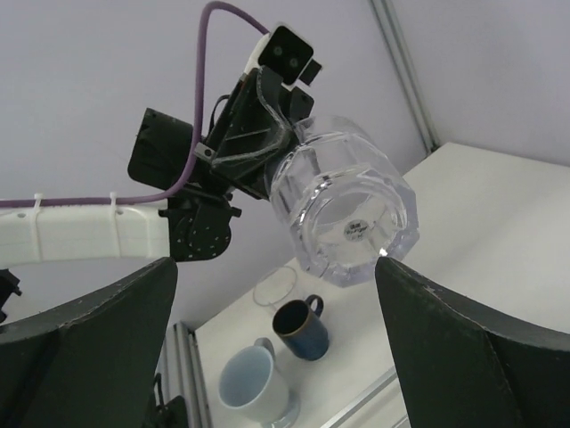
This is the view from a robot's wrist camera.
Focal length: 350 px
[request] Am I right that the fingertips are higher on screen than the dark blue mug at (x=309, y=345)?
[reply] Yes.
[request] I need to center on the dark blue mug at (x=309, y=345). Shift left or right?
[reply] Right, that's it.
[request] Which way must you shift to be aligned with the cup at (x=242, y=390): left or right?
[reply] The answer is left.
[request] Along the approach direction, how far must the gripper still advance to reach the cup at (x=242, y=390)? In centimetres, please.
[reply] 4.4 cm or so.
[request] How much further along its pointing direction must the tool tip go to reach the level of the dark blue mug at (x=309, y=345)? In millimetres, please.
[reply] Still 101 mm.
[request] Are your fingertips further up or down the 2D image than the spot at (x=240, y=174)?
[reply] In the 2D image, the fingertips appear further down.
